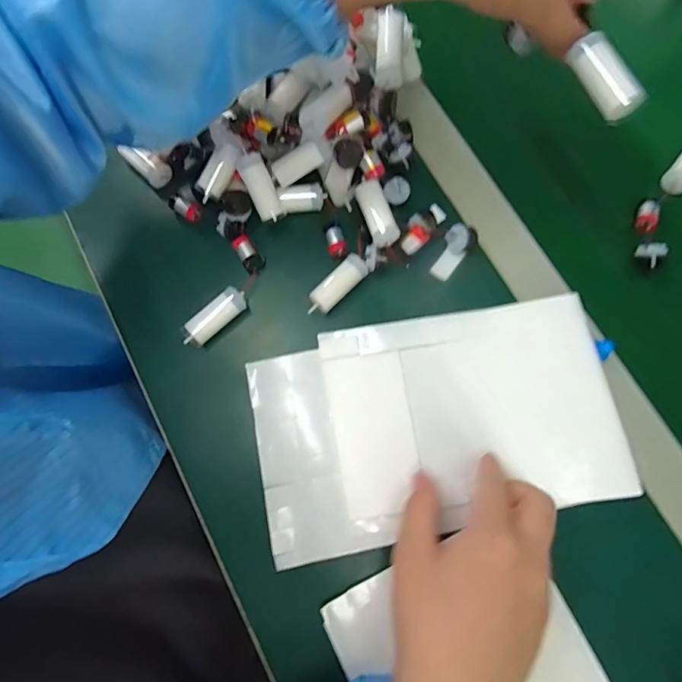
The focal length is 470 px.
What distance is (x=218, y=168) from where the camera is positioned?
14.16 inches

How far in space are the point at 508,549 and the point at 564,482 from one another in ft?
0.366

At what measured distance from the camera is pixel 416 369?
1.188 feet

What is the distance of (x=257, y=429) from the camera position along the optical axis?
0.350m

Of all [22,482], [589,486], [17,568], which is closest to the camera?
[17,568]

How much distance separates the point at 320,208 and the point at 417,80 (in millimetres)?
150

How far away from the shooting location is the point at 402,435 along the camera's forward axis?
34.9cm

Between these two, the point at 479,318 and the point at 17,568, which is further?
the point at 479,318

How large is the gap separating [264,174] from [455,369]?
21.1 centimetres

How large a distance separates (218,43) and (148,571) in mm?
299

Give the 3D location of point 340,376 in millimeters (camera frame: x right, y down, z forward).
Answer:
(0, 27, 359)

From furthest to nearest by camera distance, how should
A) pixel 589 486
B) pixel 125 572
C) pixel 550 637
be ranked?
pixel 589 486
pixel 550 637
pixel 125 572

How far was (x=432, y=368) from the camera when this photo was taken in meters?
0.362

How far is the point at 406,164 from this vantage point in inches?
15.27

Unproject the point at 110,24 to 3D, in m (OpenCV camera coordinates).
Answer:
(-0.115, -0.158, 0.233)

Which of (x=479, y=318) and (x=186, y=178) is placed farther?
(x=186, y=178)

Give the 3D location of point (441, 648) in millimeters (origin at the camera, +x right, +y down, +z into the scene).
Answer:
(50, 155, 234)

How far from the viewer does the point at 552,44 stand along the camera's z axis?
283mm

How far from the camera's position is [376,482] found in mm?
339

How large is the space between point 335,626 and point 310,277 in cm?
25.5

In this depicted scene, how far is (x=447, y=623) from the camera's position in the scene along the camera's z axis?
0.239 m

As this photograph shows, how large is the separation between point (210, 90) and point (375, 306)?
0.195 metres

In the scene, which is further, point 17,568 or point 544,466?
point 544,466
